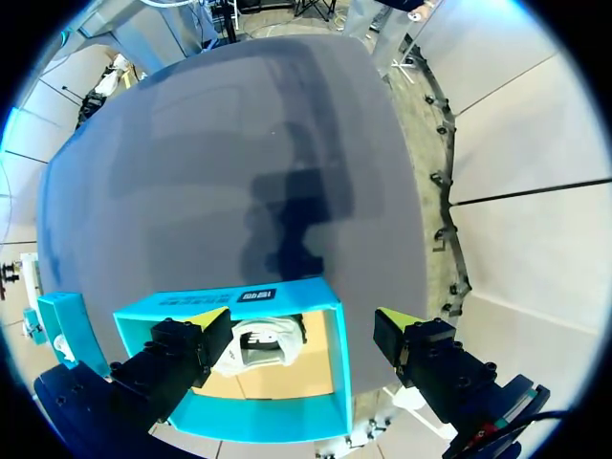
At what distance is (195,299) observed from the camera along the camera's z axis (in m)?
0.288

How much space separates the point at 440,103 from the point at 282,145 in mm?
1754

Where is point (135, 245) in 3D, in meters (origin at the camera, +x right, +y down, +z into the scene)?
(-0.384, 0.025, 0.340)

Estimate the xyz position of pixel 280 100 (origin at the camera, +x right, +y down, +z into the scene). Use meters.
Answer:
(-0.050, -0.284, 0.361)

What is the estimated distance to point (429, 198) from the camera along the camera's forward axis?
3.974ft

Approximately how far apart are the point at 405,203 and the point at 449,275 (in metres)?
1.291

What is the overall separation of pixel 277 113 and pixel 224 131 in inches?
4.58

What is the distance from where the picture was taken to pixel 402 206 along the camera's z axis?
37.8cm

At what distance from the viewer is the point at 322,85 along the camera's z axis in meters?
0.367

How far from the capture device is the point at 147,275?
0.342 metres

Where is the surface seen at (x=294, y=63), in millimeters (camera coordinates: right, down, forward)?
(-25, -416, 362)

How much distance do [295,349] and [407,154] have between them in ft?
1.433

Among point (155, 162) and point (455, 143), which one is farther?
point (455, 143)

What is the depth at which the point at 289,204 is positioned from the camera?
0.363 metres

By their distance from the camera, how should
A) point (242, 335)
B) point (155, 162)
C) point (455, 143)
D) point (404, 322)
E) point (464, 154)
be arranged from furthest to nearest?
point (455, 143), point (464, 154), point (155, 162), point (242, 335), point (404, 322)

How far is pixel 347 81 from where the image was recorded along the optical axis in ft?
1.217

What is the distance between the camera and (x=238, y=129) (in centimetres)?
35.6

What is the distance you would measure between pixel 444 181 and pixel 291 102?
1261 mm

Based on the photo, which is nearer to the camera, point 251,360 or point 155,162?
point 251,360

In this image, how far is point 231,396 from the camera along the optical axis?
0.348m

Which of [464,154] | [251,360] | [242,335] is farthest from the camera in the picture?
[464,154]

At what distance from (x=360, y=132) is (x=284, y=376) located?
1.782ft

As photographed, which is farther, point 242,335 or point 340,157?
point 340,157
